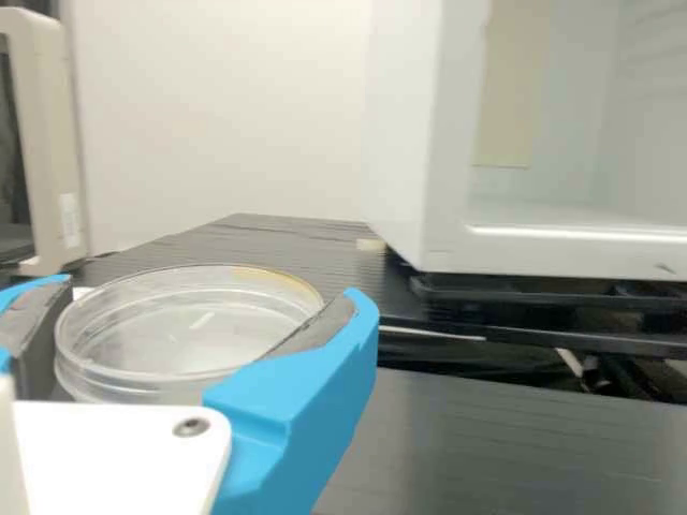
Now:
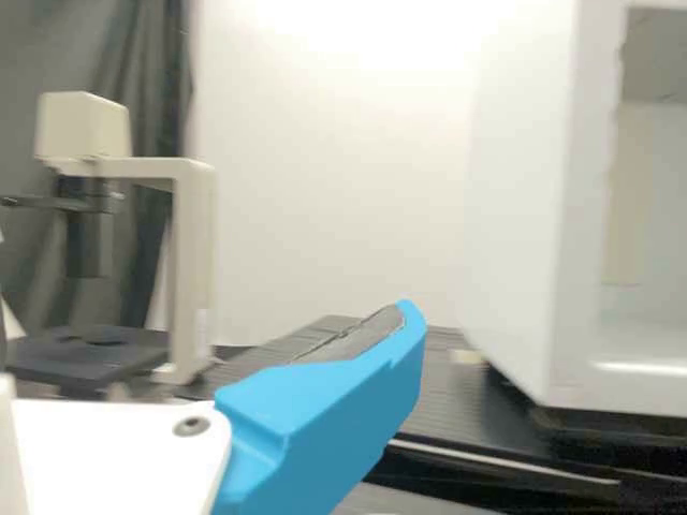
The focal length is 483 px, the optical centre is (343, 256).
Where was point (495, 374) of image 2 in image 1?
[394, 258]
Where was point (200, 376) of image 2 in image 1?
[77, 269]
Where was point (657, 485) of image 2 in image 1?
[523, 339]
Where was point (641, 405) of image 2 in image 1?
[511, 265]
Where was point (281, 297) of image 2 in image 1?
[190, 197]
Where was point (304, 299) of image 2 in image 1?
[215, 199]
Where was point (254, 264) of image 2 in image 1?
[158, 162]
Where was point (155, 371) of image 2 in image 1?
[22, 264]
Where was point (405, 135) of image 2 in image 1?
[314, 14]
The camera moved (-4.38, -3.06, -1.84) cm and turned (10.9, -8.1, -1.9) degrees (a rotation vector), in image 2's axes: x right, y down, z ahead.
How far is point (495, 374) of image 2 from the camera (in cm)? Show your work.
Match in image 1: (394, 258)
Lens distortion: small
Without the rotation = (394, 258) rotated by (-10.9, 8.1, 1.9) degrees = (465, 355)
Parallax in x = 465 - 495 = -30 px
Pixels from centre = 465 - 343 = 122 px
Depth = (focal length × move right - pixels from centre × move ahead) / parallax = (483 × (-4.38) - 122 × (-1.84)) / (-30) = (-2115.54 - (-224.48)) / (-30) = -1891.06 / (-30) = 63.0 cm
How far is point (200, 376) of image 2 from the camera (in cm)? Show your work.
Match in image 1: (77, 269)
Lens distortion: small
Without the rotation = (77, 269) rotated by (-10.9, 8.1, 1.9) degrees = (154, 351)
Parallax in x = 154 - 200 = -46 px
Pixels from centre = 154 - 343 = -189 px
Depth = (focal length × move right - pixels from centre × move ahead) / parallax = (483 × (-4.38) - (-189) × (-1.84)) / (-46) = (-2115.54 - 347.76) / (-46) = -2463.3 / (-46) = 53.6 cm
